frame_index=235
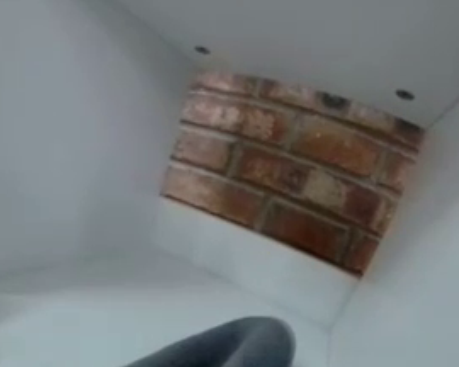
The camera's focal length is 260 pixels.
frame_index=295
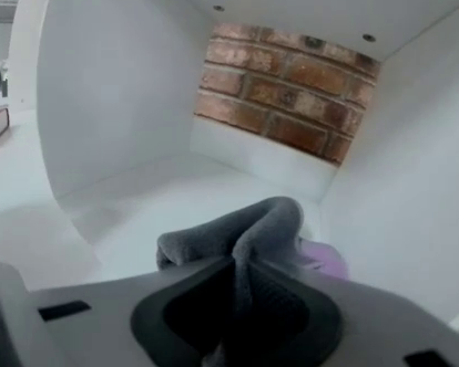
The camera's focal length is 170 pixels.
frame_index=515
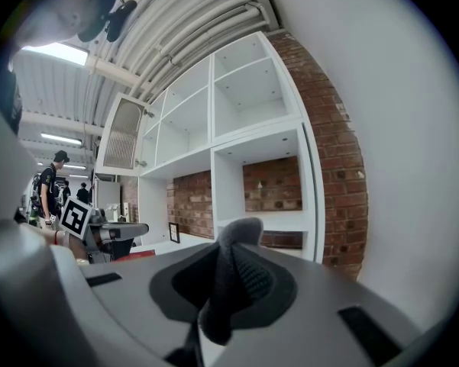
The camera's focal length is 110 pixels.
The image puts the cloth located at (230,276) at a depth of 3.8 in.
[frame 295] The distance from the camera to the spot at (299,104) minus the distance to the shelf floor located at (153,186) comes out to 3.0 in.
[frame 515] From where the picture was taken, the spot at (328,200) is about 17.1 in away.
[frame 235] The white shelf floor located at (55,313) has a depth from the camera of 5.8 in.
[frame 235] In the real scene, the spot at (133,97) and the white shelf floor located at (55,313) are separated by 8.0 in, point to point.
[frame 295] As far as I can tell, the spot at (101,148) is 6.4 in from the camera.
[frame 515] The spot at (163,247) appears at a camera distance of 26.8 in.
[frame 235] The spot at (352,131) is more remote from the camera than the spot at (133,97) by 3.5 in.
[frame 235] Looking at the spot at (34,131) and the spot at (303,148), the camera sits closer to the spot at (34,131).
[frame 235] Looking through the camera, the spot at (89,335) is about 5.5 in away.
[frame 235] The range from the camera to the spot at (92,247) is 9.6 in.
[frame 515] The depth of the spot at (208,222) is 29.9 in.
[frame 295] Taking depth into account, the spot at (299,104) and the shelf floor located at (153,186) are 11.2 in apart.
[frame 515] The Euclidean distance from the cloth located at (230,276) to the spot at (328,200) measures 22.3 in.
